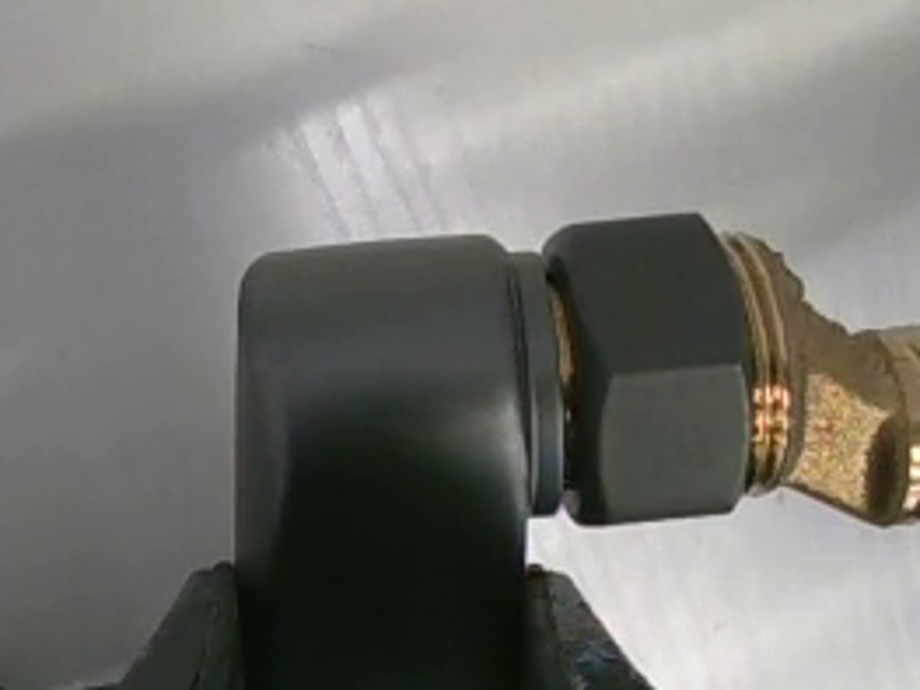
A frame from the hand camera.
Question: If you measured the dark hexagonal nut seen at (652, 295) with a tape, what would you get along its longest side? (in cm)
Answer: Approx. 2.7 cm

Question: For the dark hexagonal nut seen at (652, 295), is its width over 3 cm? (yes/no)
Answer: No

